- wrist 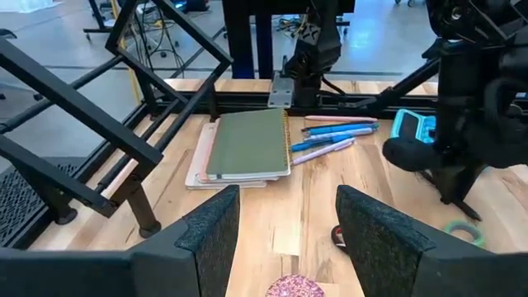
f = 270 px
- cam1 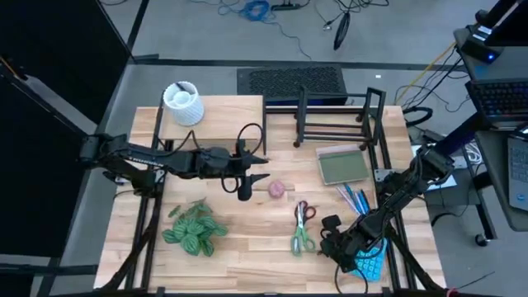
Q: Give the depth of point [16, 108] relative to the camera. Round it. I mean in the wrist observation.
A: 216cm, roughly.
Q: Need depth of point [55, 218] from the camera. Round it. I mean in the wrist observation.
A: About 38cm.
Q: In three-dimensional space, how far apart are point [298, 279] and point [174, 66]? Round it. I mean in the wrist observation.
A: Just about 283cm.
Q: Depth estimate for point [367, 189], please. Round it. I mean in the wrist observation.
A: Estimated at 41cm.
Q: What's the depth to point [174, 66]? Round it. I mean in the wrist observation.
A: Approximately 273cm.
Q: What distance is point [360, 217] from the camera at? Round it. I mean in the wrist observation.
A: 8cm, roughly.
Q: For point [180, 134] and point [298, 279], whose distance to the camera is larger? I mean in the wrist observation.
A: Farther: point [180, 134]
